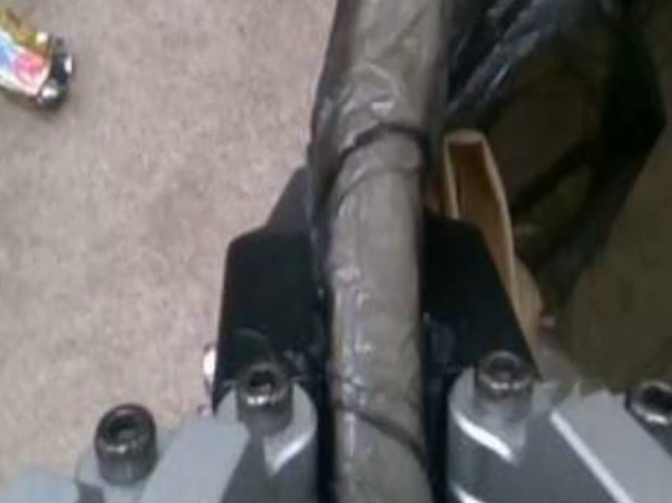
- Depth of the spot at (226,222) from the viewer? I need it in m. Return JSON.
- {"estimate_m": 0.607}
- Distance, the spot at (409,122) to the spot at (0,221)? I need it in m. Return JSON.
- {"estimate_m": 0.567}
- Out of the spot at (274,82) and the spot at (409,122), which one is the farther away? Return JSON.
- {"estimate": "spot at (274,82)"}
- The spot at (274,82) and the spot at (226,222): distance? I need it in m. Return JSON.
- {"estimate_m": 0.135}
